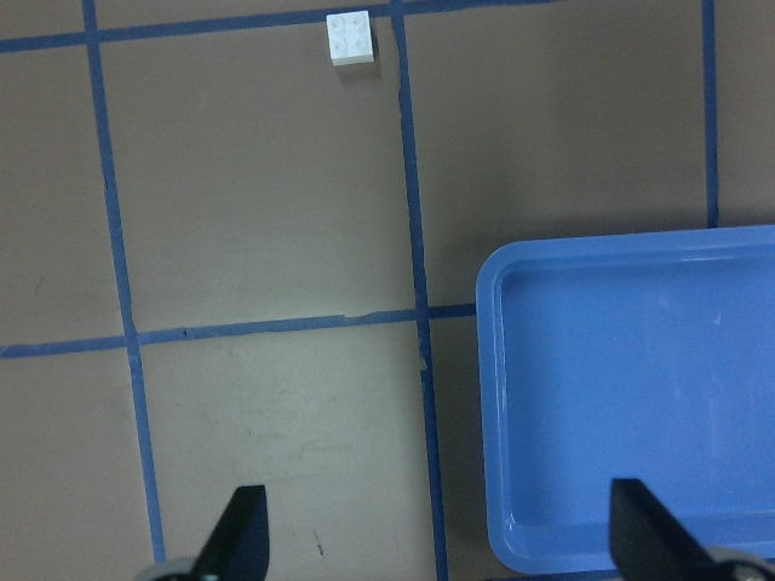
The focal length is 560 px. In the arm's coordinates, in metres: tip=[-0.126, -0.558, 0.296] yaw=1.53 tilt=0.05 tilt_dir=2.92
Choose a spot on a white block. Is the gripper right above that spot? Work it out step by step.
White block: at (348, 29)
Going straight down, the gripper lands at: (405, 338)
Offset right in the image ~ -0.039 m
Offset up in the image ~ 0.238 m
Image right, in the arm's axes = (cos(yaw), sin(yaw)) = (cos(1.53), sin(1.53)) = (0.041, 0.999)
Image up, in the arm's axes = (-sin(yaw), cos(yaw)) = (-0.999, 0.041)
Move = offset right * image right + offset up * image up = -0.039 * (0.041, 0.999) + 0.238 * (-0.999, 0.041) = (-0.239, -0.029) m
Goal = tip + move = (-0.126, -0.558) + (-0.239, -0.029) = (-0.365, -0.587) m
Length of the move = sqrt((-0.239)**2 + (-0.029)**2) = 0.241 m
Lined up (within 0.02 m)? 0.241 >= 0.02, so no
